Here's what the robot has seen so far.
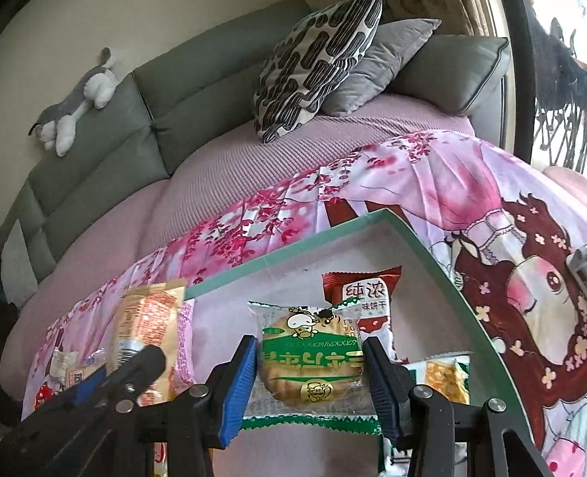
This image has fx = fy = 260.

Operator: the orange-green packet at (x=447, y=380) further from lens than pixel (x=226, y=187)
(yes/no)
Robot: no
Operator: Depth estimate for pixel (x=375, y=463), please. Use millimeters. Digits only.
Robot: 105
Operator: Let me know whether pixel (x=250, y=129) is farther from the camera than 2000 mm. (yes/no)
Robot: no
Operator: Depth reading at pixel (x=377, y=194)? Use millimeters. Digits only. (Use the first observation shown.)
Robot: 295
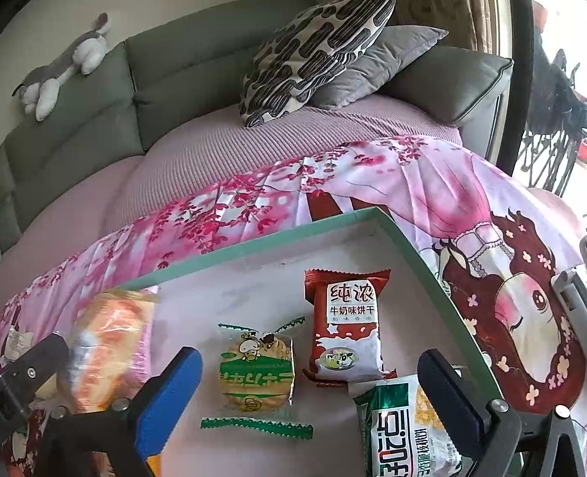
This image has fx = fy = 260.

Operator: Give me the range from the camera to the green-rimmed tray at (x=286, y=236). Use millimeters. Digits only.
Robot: 215
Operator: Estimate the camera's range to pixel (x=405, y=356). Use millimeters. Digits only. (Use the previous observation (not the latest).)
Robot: 150
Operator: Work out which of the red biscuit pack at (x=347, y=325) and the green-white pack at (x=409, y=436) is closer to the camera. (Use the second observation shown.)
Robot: green-white pack
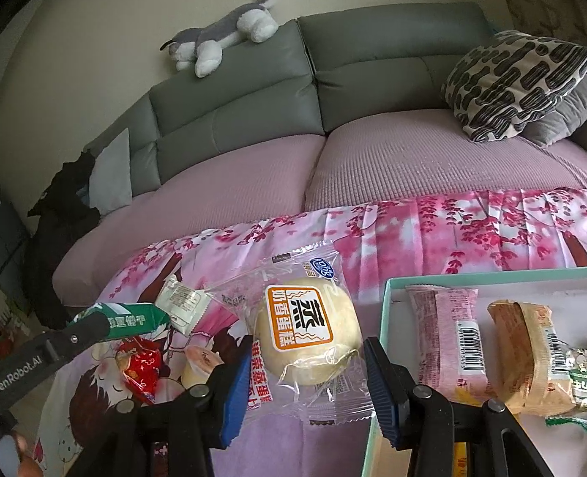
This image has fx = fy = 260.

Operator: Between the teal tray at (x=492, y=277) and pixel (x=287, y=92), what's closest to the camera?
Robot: teal tray at (x=492, y=277)
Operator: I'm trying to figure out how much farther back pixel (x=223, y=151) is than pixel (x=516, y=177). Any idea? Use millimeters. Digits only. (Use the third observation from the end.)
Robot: 375
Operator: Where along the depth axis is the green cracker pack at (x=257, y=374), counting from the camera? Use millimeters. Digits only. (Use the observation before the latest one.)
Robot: 134
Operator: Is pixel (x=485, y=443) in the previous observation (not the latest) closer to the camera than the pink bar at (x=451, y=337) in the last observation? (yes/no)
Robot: yes
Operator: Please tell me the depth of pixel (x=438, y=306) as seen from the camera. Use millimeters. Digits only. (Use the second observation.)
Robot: 150
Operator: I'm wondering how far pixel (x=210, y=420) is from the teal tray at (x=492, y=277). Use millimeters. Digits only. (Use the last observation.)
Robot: 228
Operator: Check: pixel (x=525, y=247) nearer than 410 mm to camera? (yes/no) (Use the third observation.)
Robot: yes
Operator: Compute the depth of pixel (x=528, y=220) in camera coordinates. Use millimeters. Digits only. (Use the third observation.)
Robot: 229
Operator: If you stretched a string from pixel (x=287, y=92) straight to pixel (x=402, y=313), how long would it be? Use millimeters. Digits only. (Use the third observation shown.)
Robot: 907
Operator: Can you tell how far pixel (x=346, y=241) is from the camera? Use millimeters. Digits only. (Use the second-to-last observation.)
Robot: 223
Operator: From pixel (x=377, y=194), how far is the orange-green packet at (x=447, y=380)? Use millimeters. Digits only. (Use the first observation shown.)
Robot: 229
